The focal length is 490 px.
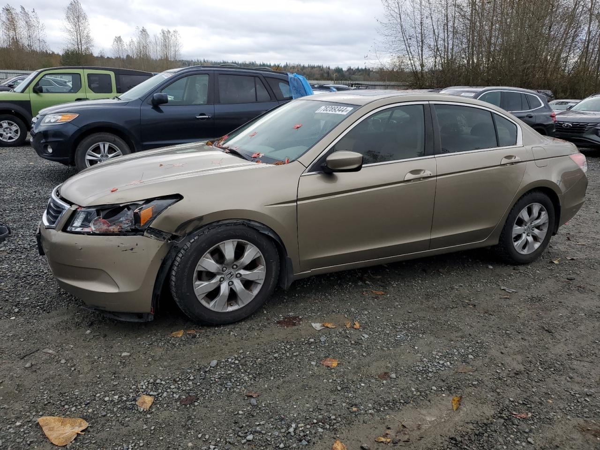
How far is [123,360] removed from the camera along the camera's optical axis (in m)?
3.07

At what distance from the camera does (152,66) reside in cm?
6081

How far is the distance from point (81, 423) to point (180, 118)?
6084mm

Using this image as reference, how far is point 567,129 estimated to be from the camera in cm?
1280

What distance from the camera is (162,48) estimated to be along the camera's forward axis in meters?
68.9

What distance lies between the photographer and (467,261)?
4.96 m

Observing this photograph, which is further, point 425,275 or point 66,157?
point 66,157

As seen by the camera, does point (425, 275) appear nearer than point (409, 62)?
Yes

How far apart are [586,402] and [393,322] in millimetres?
1299

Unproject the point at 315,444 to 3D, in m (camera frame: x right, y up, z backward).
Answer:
(0.08, -1.08, -2.44)

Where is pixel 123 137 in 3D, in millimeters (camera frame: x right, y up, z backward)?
(-2791, 1386, -7824)

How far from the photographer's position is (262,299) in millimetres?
3600

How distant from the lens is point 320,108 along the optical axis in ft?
14.1

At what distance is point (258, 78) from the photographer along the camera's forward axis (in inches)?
344

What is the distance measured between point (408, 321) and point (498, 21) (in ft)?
87.8

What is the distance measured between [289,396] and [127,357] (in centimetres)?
108

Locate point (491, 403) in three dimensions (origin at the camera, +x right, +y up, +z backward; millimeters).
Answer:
(1082, -1010, -2795)

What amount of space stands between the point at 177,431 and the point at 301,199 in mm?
1748

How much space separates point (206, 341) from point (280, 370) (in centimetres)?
59

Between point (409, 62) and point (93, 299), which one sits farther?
point (409, 62)

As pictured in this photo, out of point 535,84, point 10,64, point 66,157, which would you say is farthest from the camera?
point 10,64

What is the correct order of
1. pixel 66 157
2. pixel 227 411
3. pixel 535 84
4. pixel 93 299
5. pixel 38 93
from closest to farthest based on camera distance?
1. pixel 227 411
2. pixel 93 299
3. pixel 66 157
4. pixel 38 93
5. pixel 535 84

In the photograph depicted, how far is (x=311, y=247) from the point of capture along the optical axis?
3695 mm
